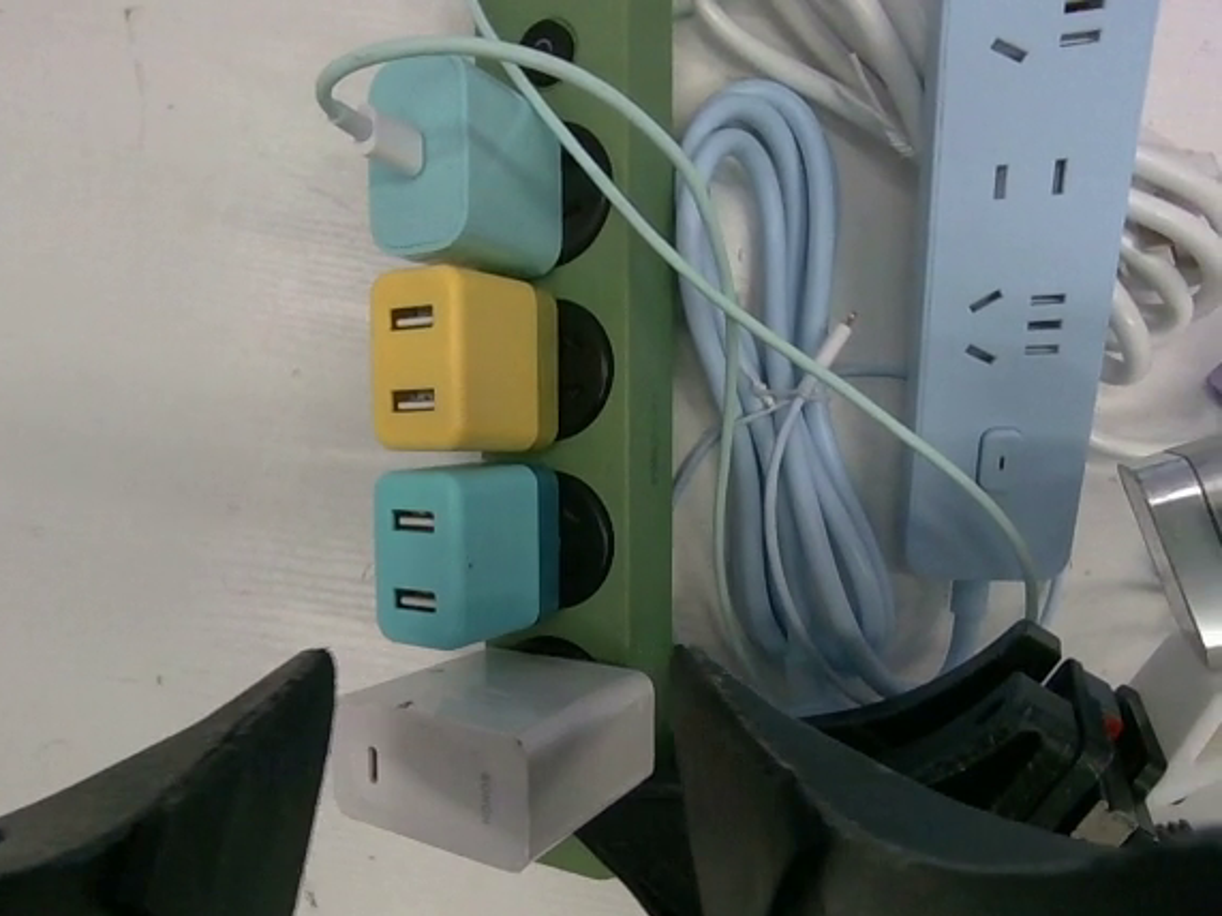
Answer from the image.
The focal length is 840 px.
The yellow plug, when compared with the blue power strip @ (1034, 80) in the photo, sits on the left.
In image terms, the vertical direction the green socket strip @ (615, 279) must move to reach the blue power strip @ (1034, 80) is up.
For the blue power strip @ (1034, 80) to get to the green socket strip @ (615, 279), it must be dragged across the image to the left.
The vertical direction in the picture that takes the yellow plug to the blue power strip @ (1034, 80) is up.
